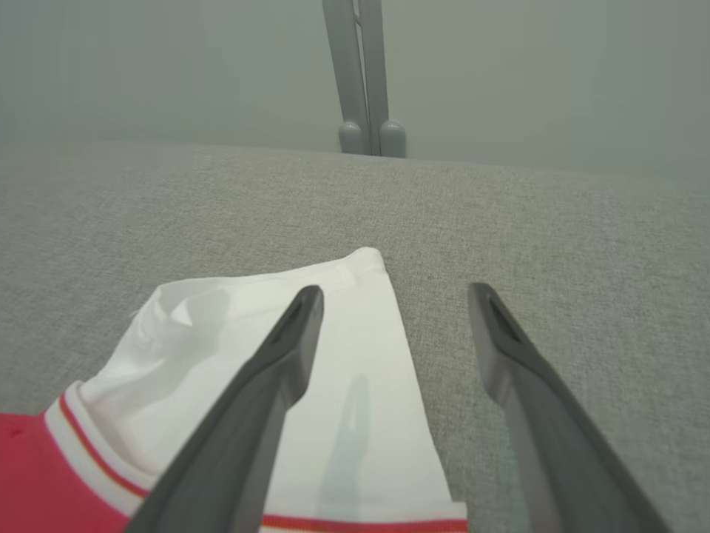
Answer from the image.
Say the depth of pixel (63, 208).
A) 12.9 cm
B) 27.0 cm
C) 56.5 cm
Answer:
B
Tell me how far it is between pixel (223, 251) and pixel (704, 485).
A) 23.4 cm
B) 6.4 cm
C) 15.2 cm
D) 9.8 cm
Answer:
A
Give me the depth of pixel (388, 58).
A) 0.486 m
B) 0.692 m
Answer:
A
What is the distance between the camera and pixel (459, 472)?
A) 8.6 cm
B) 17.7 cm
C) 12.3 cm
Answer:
C
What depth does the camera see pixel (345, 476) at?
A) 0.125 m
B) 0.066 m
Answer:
A
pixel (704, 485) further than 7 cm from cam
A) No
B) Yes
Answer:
B
